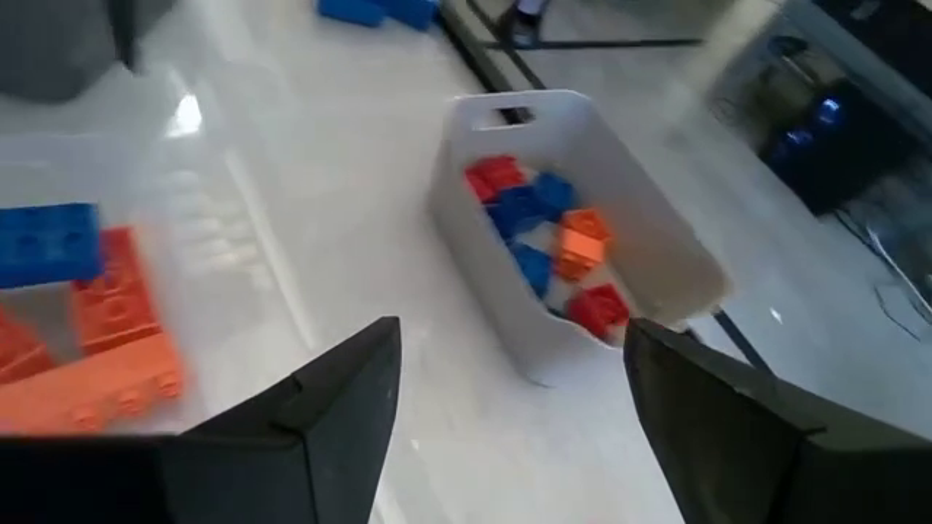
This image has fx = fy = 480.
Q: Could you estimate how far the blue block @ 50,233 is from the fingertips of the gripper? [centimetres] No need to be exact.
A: 23 centimetres
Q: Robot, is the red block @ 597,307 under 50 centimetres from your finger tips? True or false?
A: true
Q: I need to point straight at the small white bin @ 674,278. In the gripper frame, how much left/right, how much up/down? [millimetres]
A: right by 140 millimetres, then down by 76 millimetres
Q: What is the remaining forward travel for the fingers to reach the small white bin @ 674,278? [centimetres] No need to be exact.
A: 22 centimetres
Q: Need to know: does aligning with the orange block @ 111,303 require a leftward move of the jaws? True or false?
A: true
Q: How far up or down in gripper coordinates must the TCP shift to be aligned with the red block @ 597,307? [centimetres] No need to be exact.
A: down by 8 centimetres
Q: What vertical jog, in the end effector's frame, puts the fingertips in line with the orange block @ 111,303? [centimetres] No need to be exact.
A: down by 4 centimetres
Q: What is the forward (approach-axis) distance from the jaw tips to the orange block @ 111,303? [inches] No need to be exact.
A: 4 inches
